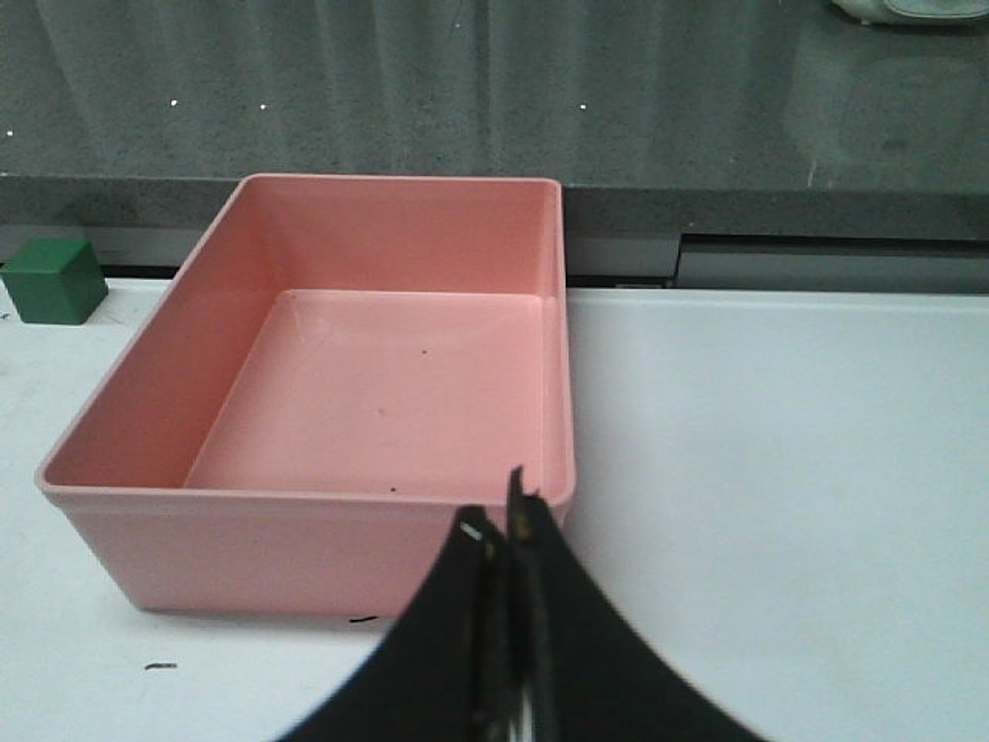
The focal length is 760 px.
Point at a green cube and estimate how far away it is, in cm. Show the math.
Position in the image: (53, 277)
Endpoints: (54, 238), (54, 323)
Size in pixels = 323 - 238 = 85 px
True size ≈ 6.7 cm
Depth = focal length × true size / size in pixels = 760 × 6.7 / 85 = 59.9 cm
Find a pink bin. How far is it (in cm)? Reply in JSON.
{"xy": [342, 377], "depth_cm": 54.2}
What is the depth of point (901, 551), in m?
0.429
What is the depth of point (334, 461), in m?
0.478
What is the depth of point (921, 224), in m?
0.591
